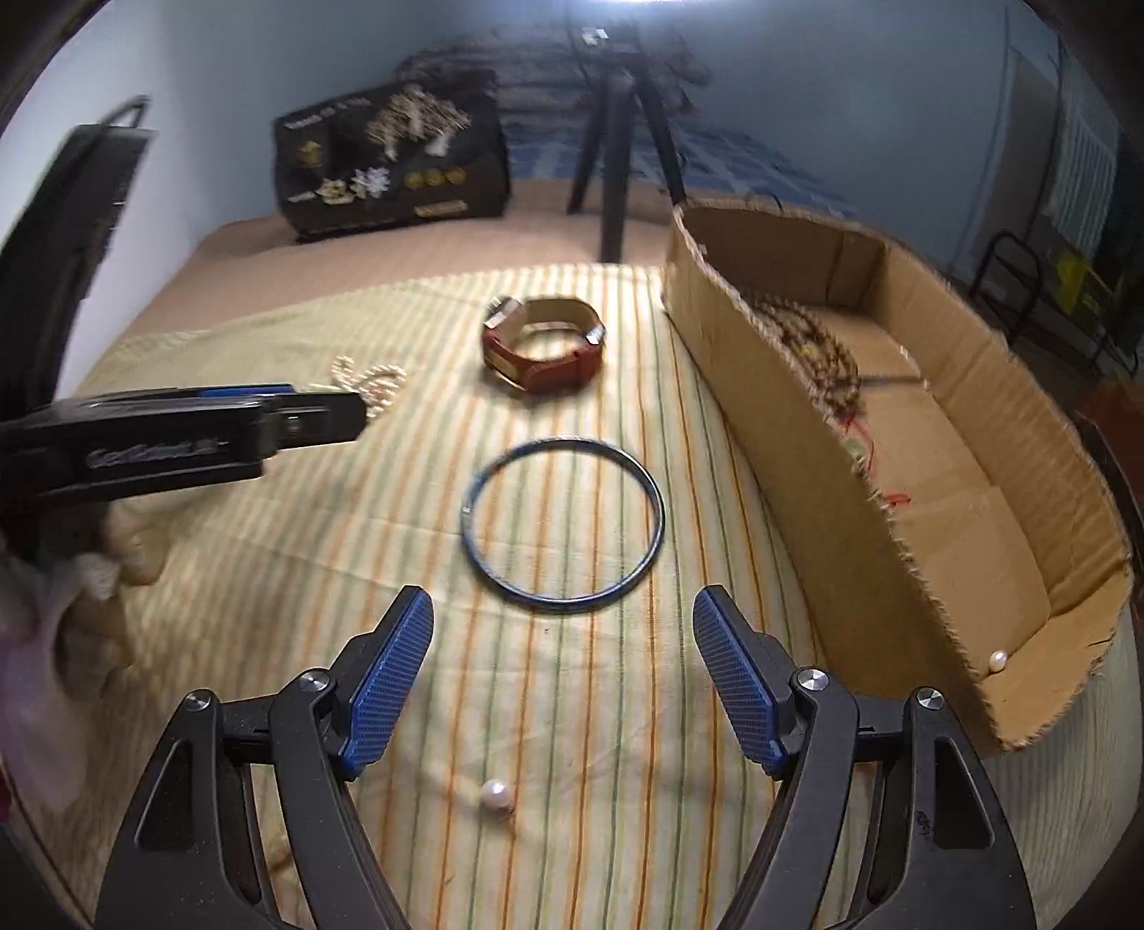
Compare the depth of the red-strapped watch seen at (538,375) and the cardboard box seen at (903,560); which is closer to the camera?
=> The cardboard box.
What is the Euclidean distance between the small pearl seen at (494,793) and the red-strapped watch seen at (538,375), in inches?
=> Roughly 6.0 inches.
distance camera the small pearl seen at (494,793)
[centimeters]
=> Roughly 9.3 centimeters.
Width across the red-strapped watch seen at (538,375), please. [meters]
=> Roughly 0.053 meters.
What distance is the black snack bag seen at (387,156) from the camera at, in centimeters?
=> Roughly 29.1 centimeters.
